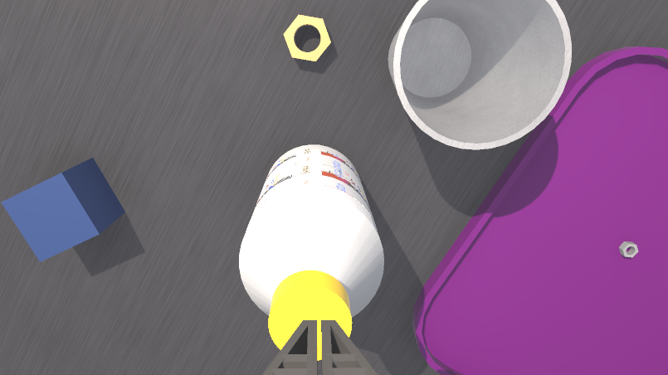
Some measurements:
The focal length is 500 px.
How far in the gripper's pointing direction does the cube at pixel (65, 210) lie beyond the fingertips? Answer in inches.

approximately 6.9 in

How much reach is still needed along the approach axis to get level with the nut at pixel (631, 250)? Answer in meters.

approximately 0.203 m

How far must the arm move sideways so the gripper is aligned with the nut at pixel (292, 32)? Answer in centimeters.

left: 1.5 cm

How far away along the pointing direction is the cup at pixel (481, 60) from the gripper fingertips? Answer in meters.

approximately 0.212 m

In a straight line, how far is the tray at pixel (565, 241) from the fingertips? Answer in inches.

approximately 11.3 in

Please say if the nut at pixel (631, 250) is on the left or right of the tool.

right

